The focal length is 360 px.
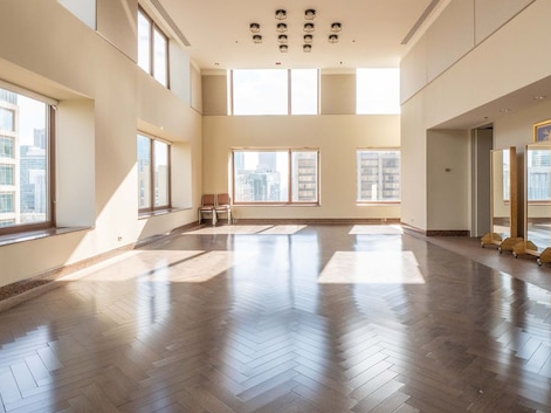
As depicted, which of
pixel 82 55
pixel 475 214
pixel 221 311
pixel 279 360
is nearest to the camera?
pixel 279 360

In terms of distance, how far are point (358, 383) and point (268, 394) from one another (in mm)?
502

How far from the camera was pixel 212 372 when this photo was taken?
218 cm

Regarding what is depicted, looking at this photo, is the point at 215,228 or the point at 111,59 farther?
the point at 215,228

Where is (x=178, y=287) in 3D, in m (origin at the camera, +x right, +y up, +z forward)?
(-1.07, -0.89, 4.08)

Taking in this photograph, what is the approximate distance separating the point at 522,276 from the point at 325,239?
389cm

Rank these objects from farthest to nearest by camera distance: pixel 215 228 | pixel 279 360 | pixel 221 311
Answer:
pixel 215 228 → pixel 221 311 → pixel 279 360

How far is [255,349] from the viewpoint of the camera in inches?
97.4

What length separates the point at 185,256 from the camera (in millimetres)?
5904

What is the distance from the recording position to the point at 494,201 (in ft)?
20.4

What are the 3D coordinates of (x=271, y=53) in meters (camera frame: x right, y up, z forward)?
(-0.08, 3.95, 9.06)

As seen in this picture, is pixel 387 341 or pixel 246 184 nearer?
pixel 387 341

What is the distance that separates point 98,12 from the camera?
17.0ft

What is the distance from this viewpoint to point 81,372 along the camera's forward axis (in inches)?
88.2

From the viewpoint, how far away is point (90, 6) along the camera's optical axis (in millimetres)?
5050

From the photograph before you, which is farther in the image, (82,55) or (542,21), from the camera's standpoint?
(82,55)

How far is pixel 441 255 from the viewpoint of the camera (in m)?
5.67

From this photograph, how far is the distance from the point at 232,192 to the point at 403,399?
382 inches

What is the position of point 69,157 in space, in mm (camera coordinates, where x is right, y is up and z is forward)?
(-2896, 701, 5182)

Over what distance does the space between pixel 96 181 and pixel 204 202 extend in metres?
5.69

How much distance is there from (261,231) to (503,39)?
256 inches

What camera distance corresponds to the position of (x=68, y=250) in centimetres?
474

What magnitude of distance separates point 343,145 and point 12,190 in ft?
27.6
